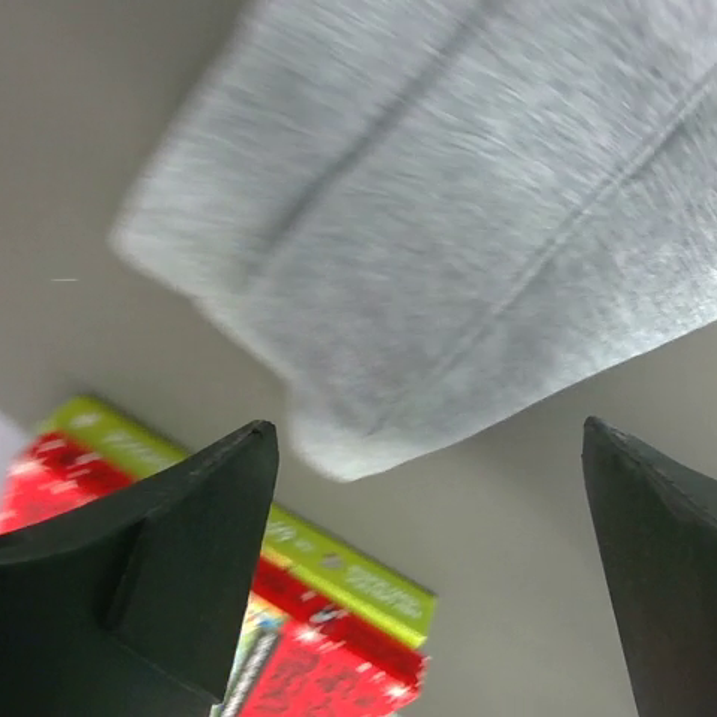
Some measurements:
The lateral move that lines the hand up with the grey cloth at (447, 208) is 6 mm to the right.
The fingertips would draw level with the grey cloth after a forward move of 69 mm.
